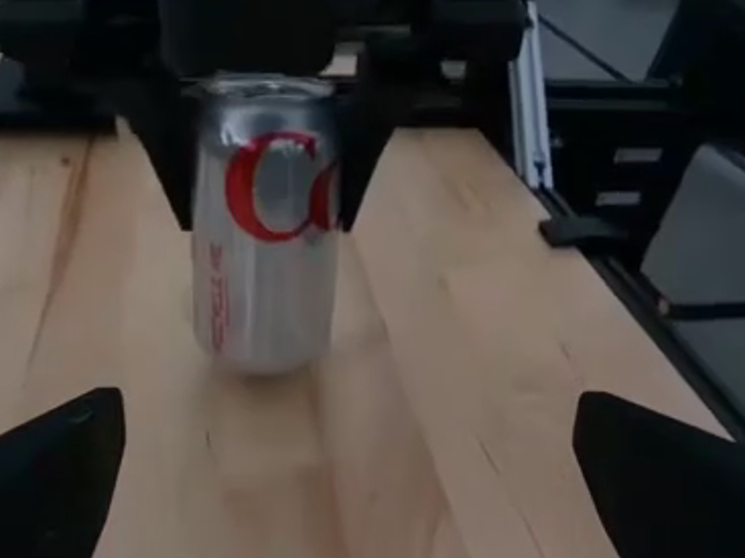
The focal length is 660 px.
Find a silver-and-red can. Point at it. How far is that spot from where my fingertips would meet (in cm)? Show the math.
Where the fingertips would meet: pixel (357, 425), depth ≈ 11.0 cm
Silver-and-red can: pixel (266, 185), depth ≈ 24.8 cm
Forward = object depth − fingertip depth = 24.8 − 11.0 = 13.8 cm
Right of the fingertips ≈ -2.1 cm
Down from the fingertips ≈ -6.6 cm
Total distance = √(forward² + right² + down²) = √(13.8² + (-2.1)² + (-6.6)²) = 15.4 cm
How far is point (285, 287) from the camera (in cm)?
27.6
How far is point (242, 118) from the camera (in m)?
0.240
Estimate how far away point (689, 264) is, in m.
2.076
